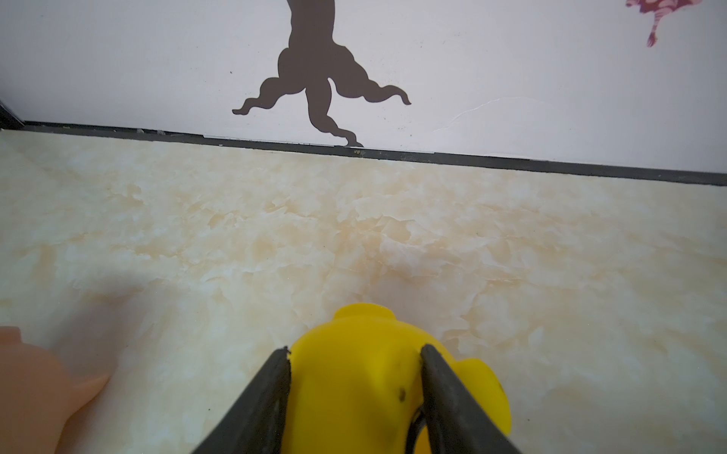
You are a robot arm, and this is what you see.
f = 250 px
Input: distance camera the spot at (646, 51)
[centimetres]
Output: about 25.4 cm
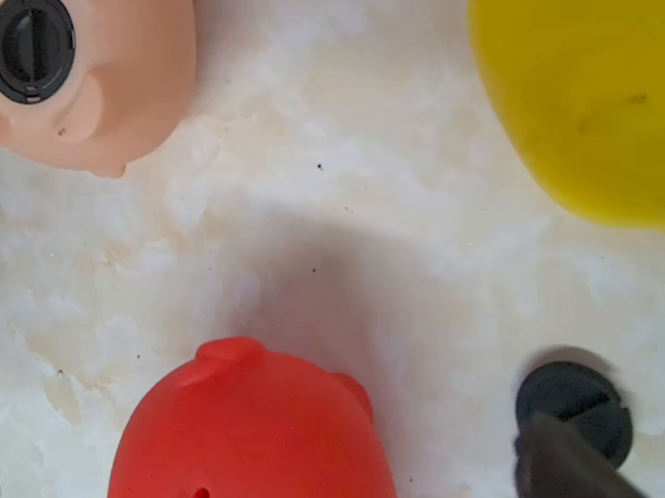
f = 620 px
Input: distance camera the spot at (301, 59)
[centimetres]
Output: about 29.7 cm
